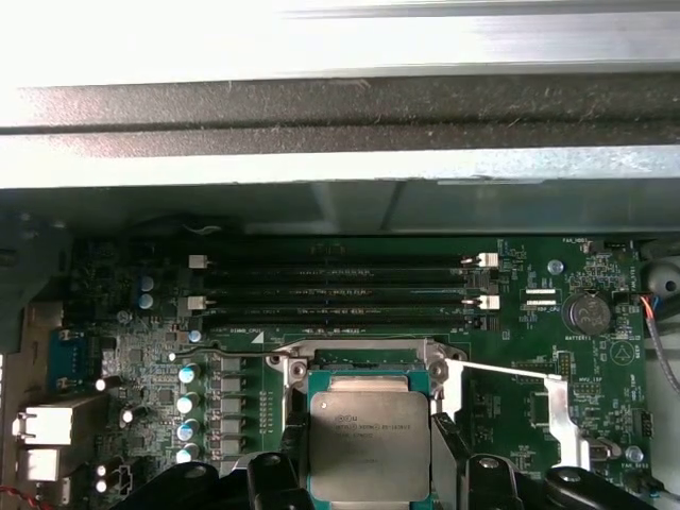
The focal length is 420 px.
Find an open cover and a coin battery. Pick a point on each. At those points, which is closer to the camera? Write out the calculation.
Open cover: pixel (553, 408), depth ≈ 16.4 cm
Coin battery: pixel (584, 310), depth ≈ 21.0 cm
Comparison: 16.4 < 21.0
Closer: open cover
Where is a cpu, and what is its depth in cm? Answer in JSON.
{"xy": [369, 436], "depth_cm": 14.5}
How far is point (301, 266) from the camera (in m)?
0.221
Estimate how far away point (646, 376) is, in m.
0.225
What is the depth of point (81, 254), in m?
0.228
